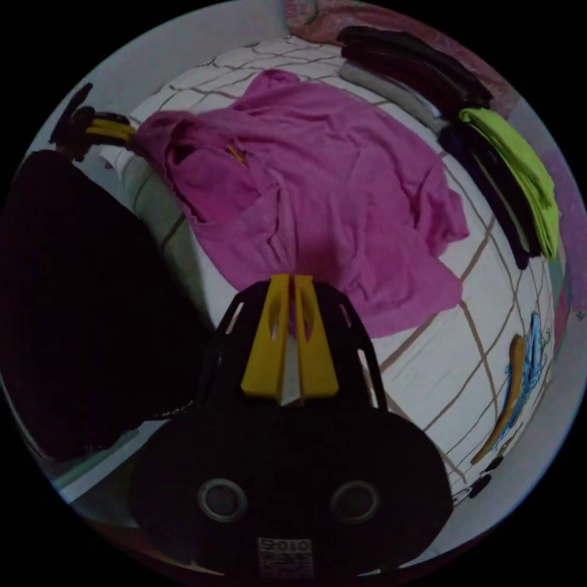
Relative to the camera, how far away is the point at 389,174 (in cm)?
20.9

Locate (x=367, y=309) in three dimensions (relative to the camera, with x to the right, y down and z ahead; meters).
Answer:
(0.087, 0.010, 0.195)

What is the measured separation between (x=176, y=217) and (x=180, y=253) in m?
0.072

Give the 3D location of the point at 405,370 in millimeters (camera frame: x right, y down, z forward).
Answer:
(175, 109, 224)

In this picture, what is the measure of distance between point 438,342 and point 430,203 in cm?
21.4

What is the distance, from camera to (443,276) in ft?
0.600

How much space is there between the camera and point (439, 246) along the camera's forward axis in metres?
0.192

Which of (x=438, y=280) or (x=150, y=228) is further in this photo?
(x=150, y=228)

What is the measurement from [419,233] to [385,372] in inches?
8.35

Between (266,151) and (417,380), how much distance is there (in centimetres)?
42.2

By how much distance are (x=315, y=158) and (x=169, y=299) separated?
30.8 cm

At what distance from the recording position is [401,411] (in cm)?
22.1

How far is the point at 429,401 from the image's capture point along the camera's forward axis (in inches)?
8.61

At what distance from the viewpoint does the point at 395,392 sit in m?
0.225

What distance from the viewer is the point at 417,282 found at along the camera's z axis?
0.574ft

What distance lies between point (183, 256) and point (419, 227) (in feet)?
1.215

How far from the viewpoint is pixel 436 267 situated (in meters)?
0.181

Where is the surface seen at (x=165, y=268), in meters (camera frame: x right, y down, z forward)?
(-0.229, -0.058, 0.251)

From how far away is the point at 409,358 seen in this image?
0.224m
